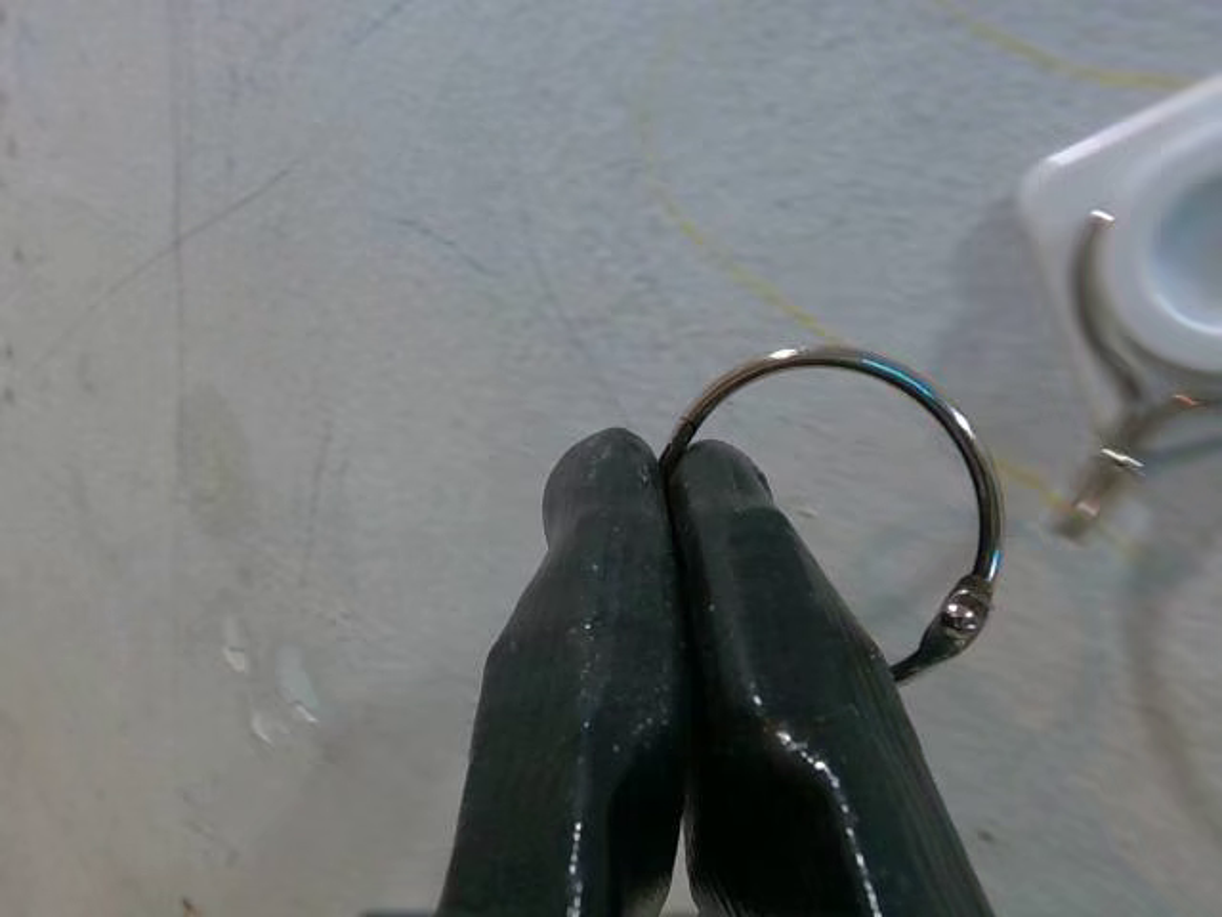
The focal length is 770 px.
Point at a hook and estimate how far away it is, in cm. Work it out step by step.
Location: (1127, 411)
Edge pixels: (1118, 121), (1118, 493)
Size in pixels = 493 - 121 = 372 px
Physical size ≈ 5.2 cm
Distance = focal length × physical size / size in pixels = 770 × 5.2 / 372 = 10.8 cm
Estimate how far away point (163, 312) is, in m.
0.286
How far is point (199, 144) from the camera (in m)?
0.254
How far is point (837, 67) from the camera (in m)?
0.129
